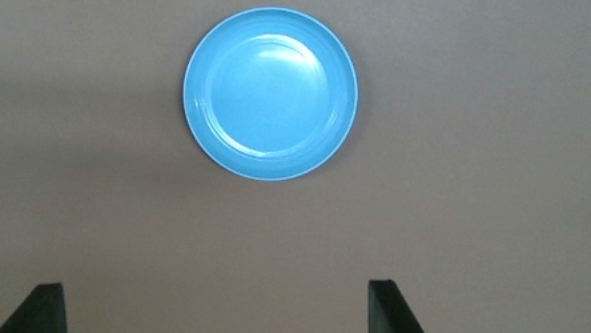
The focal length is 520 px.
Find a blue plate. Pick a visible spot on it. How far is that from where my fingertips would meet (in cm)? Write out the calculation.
Where the fingertips would meet: pixel (217, 288), depth: about 16.4 cm
Blue plate: pixel (270, 85), depth: about 60.1 cm
Forward = object depth - fingertip depth = 60.1 - 16.4 = 43.7 cm
Right of the fingertips: about 3.3 cm
Down from the fingertips: about -7.7 cm
Straight-line distance = sqrt(forward^2 + right^2 + down^2) = sqrt(43.7^2 + 3.3^2 + (-7.7)^2) = 44.5 cm
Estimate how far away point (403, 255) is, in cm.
62.6
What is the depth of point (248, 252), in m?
0.630
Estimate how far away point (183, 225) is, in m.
0.627
